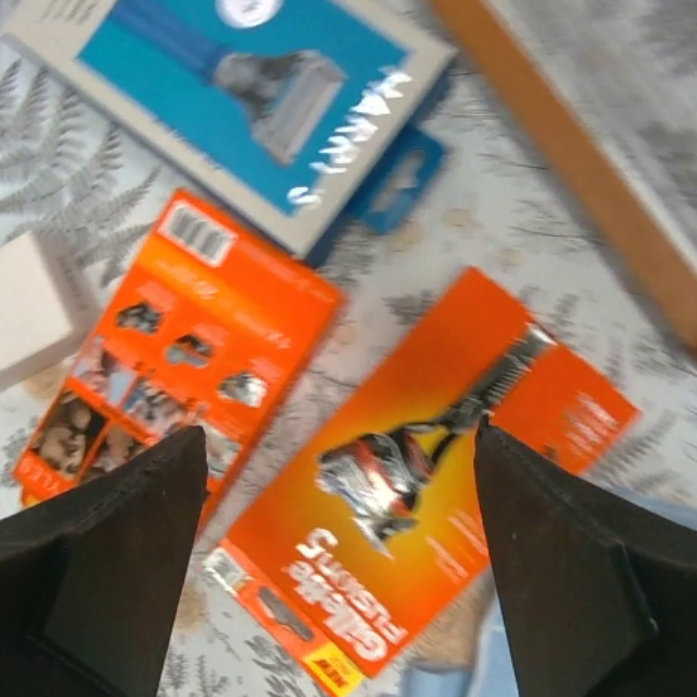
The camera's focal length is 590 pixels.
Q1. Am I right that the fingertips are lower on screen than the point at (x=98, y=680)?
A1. No.

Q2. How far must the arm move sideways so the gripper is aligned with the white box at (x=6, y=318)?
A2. Just about 16.7 centimeters to the left.

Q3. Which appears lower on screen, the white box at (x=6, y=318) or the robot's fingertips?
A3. In the photo, the robot's fingertips appear lower than the white box at (x=6, y=318).

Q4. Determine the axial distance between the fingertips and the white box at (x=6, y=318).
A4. The white box at (x=6, y=318) is 12.2 centimeters ahead.

